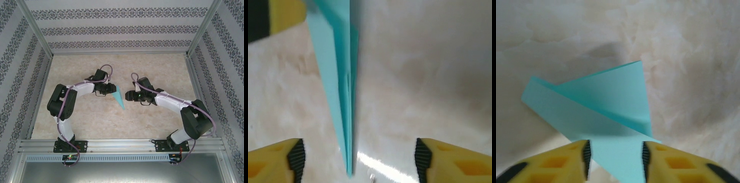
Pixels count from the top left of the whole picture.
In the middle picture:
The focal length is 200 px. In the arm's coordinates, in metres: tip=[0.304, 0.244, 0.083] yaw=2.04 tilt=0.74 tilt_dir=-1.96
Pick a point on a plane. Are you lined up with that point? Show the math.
Plane: at (336, 50)
Going straight down, the gripper lands at: (408, 124)
Gap right in the image ~ -0.065 m
Gap up in the image ~ 0.064 m
Image right, in the arm's axes = (cos(yaw), sin(yaw)) = (cos(2.04), sin(2.04)) = (-0.452, 0.892)
Image up, in the arm's axes = (-sin(yaw), cos(yaw)) = (-0.892, -0.452)
Move = gap right * image right + gap up * image up = -0.065 * (-0.452, 0.892) + 0.064 * (-0.892, -0.452) = (-0.028, -0.087) m
Target = tip + move = (0.304, 0.244) + (-0.028, -0.087) = (0.276, 0.157) m
Distance to move = sqrt((-0.028)**2 + (-0.087)**2) = 0.091 m
Lined up (within 0.02 m)? 0.091 >= 0.02, so no
